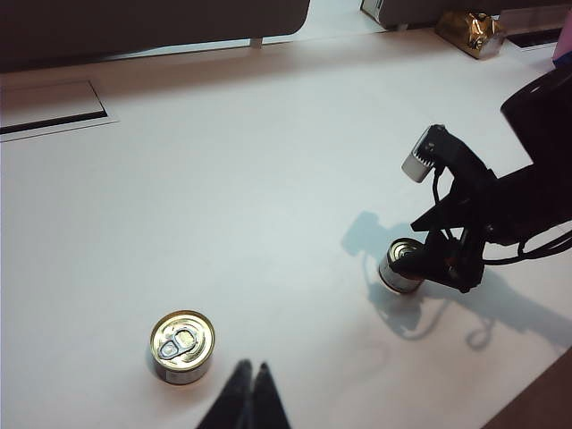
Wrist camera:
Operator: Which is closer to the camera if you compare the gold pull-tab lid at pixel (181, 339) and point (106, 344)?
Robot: gold pull-tab lid at pixel (181, 339)
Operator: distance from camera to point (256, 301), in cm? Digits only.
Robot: 43.4
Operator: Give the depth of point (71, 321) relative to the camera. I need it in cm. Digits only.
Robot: 38.2
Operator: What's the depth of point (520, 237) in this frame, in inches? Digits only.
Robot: 14.3
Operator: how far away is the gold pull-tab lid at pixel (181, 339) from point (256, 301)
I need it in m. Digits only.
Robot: 0.122
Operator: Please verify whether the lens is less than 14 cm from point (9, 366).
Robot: No
